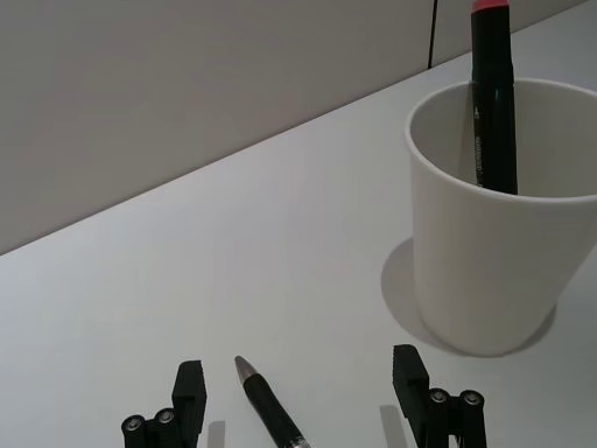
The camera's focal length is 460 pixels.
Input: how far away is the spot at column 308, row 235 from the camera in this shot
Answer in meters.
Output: 0.31 meters.
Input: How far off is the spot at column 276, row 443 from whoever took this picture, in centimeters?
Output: 20 centimeters.
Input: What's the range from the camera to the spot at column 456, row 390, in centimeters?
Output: 22 centimeters.
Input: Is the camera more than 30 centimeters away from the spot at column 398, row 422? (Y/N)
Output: N.
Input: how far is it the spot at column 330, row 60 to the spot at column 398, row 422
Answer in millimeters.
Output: 299 millimeters.
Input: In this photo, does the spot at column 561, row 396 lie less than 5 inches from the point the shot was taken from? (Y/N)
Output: N.
